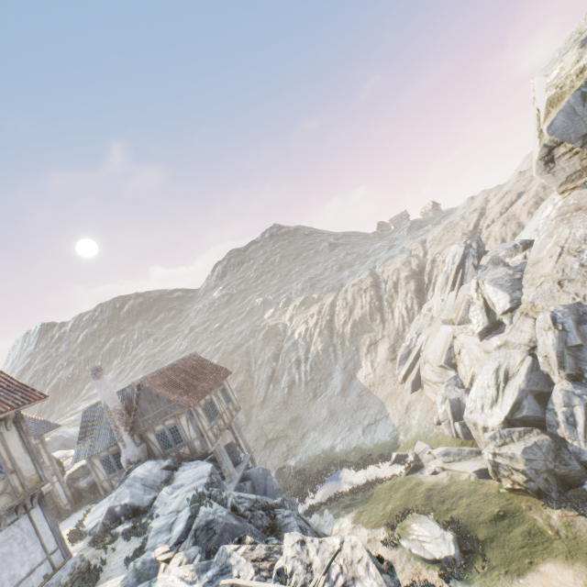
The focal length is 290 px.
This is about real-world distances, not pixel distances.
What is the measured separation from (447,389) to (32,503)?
27177mm

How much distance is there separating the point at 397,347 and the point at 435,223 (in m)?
42.8

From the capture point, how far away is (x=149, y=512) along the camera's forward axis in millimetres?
13711

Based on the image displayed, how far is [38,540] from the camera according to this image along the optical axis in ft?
35.2

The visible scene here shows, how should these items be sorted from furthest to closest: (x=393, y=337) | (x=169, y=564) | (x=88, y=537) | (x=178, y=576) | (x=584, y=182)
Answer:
(x=393, y=337) → (x=584, y=182) → (x=88, y=537) → (x=169, y=564) → (x=178, y=576)

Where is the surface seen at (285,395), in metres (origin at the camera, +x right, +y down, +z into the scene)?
(-1.13, 14.85, 42.62)

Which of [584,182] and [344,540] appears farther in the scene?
[584,182]

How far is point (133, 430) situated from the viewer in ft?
62.4

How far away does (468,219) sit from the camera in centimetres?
5156

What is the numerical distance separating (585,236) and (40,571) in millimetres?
30576

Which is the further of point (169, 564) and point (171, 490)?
point (171, 490)

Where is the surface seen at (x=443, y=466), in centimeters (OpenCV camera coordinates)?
(1030, 1187, 2016)

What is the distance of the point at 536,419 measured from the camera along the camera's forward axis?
17.0 meters

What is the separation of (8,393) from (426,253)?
2177 inches

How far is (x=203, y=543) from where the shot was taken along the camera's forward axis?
10102 mm

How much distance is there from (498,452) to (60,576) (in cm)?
2054

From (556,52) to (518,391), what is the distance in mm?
21698

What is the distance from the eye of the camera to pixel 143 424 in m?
19.0

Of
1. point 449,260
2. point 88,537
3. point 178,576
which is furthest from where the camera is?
point 449,260

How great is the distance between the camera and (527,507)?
1445 centimetres

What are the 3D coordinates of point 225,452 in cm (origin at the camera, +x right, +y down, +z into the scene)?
(-466, 1086, 2003)

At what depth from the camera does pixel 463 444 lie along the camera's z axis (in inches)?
846

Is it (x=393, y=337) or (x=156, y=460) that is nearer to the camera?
(x=156, y=460)
